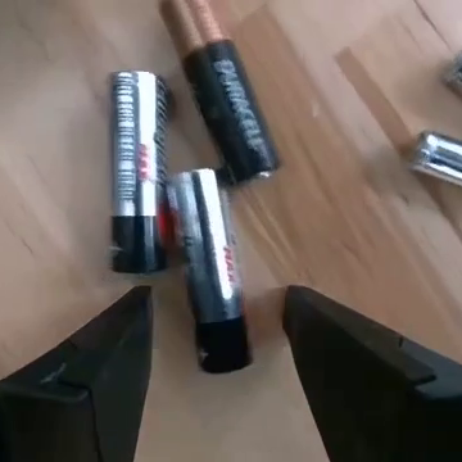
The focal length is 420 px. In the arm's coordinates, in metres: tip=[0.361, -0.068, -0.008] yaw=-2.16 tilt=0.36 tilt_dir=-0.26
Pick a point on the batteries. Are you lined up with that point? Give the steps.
Batteries: at (205, 262)
Where the gripper would land: (227, 303)
Offset right in the image: about -0.006 m
Offset up in the image: about 0.012 m
Image right, in the arm's axes = (cos(yaw), sin(yaw)) = (cos(-2.16), sin(-2.16)) = (-0.556, -0.831)
Image up, in the arm's axes = (-sin(yaw), cos(yaw)) = (0.831, -0.556)
Move = offset right * image right + offset up * image up = -0.006 * (-0.556, -0.831) + 0.012 * (0.831, -0.556) = (0.013, -0.002) m
Target = tip + move = (0.361, -0.068) + (0.013, -0.002) = (0.374, -0.070) m
Length of the move = sqrt(0.013^2 + (-0.002)^2) = 0.013 m
Lined up (within 0.02 m)? 0.013 < 0.02, so yes
